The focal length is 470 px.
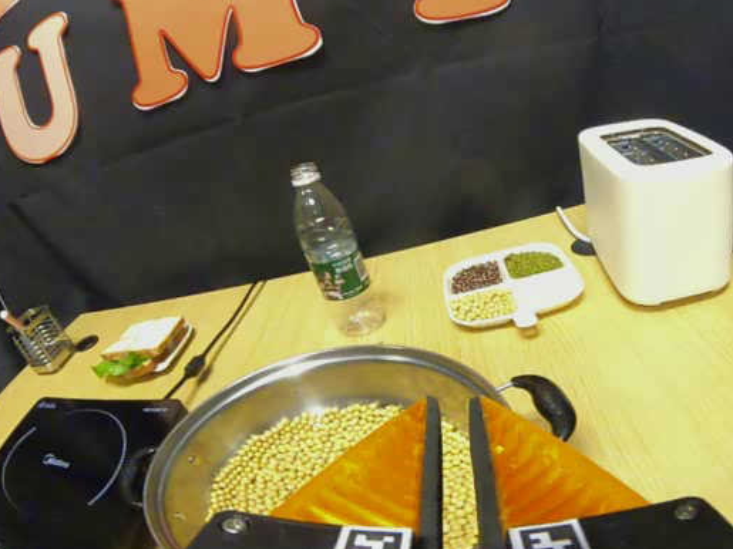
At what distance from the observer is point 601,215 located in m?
0.43

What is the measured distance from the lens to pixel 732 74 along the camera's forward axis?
1.787ft

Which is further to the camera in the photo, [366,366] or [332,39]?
[332,39]

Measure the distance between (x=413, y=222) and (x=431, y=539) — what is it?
0.73 m

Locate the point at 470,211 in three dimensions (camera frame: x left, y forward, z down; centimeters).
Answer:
(-17.9, 76.4, -12.3)

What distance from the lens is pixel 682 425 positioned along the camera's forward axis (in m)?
0.26

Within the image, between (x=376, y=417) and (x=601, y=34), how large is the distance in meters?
0.71

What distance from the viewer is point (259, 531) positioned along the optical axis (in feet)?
0.25

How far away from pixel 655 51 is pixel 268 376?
78.5 cm

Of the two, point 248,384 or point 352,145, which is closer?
point 248,384

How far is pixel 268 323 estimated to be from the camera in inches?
24.64

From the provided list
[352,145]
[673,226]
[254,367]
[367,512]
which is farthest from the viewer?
[352,145]

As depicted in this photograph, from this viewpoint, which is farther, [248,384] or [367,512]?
[248,384]

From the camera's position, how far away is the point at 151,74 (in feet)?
2.14

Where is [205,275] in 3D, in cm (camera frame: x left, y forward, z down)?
(31.3, 85.0, 1.1)

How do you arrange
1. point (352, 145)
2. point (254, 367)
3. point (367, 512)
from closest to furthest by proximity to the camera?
point (367, 512) → point (254, 367) → point (352, 145)

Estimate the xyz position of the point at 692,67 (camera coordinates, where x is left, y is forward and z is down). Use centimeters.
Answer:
(-55.9, 56.0, -39.2)

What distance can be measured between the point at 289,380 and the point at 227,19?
62.4 centimetres

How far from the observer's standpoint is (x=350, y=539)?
74mm

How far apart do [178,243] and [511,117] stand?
2.156 ft

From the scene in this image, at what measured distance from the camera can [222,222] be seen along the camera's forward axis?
792mm

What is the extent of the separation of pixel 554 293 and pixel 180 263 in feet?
2.25

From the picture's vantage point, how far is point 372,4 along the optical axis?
595 millimetres
